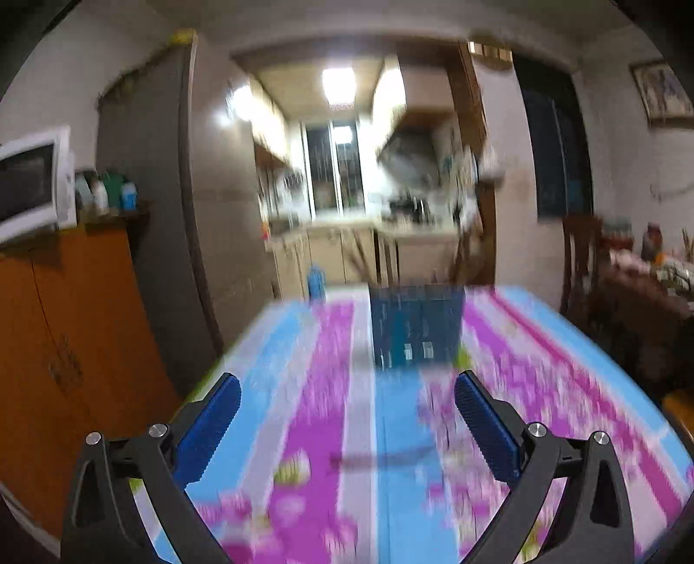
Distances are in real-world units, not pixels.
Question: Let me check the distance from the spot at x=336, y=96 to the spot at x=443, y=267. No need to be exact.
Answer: I get 236 cm.

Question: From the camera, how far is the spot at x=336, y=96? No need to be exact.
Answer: 248 cm.

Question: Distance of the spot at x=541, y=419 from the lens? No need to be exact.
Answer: Looks like 27 cm.

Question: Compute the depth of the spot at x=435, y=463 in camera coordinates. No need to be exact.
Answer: I'd estimate 25 cm.

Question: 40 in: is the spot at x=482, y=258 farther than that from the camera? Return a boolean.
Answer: true

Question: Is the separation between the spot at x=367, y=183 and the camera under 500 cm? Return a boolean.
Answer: true

